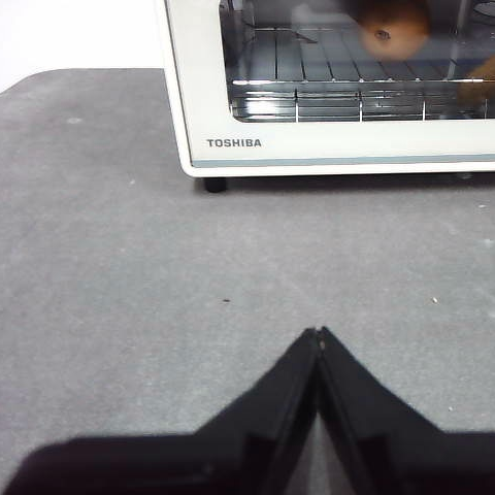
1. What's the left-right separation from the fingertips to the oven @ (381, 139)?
51 mm right.
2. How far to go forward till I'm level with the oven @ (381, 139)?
About 281 mm.
